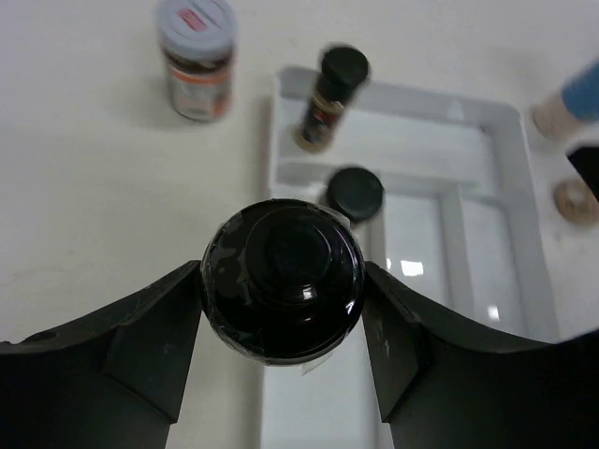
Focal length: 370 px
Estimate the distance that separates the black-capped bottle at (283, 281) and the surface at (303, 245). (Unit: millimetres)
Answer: approximately 13 mm
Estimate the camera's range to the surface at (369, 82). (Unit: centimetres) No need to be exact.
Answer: approximately 36 cm
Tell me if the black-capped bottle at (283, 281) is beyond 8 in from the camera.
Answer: nope
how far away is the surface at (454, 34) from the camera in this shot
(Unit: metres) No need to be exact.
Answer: approximately 0.47 m
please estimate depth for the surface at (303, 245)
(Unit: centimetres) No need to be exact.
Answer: approximately 11 cm
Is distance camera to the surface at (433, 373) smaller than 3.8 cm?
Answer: nope
